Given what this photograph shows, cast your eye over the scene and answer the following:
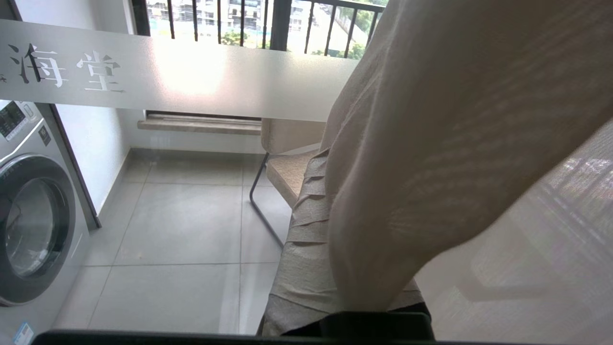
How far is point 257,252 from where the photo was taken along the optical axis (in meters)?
1.56

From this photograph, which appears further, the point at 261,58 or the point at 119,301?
the point at 119,301

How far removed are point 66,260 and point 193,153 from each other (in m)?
0.92

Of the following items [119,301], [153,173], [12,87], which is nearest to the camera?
[12,87]

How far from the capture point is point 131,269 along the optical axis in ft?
4.52

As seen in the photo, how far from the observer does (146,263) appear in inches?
55.56

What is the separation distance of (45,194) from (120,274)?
1.588 ft

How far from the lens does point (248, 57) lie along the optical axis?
11.54 inches

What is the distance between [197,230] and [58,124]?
29.44 inches

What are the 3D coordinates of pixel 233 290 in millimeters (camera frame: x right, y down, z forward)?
(-339, 508, 1398)

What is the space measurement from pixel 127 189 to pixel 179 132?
424mm

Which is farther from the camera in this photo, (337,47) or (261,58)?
(337,47)

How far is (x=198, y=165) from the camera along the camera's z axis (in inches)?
75.94

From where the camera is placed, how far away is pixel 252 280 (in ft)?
4.75

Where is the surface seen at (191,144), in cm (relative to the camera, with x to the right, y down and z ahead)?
(-72.4, -20.7, 190.5)

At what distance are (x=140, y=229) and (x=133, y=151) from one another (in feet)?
1.93

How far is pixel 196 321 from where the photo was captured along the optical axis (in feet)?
4.17

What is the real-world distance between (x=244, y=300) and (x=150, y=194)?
2.659 ft

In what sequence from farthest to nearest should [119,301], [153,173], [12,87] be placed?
[153,173] → [119,301] → [12,87]

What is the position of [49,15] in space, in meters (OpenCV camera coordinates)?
(-0.886, -0.558, 1.040)

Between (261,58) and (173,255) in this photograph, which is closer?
(261,58)

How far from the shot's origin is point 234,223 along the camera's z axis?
1.66 meters

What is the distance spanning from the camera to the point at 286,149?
1.60m
